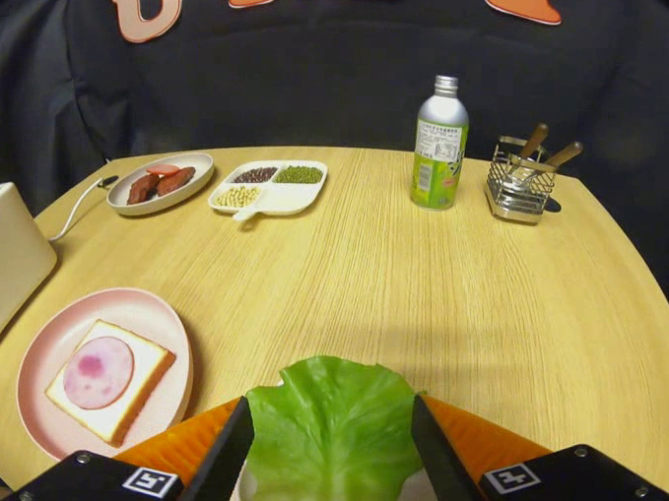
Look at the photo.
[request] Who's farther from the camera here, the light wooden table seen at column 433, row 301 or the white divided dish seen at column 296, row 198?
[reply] the white divided dish
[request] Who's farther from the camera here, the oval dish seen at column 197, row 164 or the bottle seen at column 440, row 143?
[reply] the oval dish
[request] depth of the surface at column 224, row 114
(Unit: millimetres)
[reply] approx. 713 mm
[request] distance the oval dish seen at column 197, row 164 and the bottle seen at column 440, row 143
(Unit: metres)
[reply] approx. 0.439 m
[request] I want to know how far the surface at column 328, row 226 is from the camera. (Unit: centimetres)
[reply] approx. 38.5 cm
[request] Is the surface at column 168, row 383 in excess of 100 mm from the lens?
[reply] yes
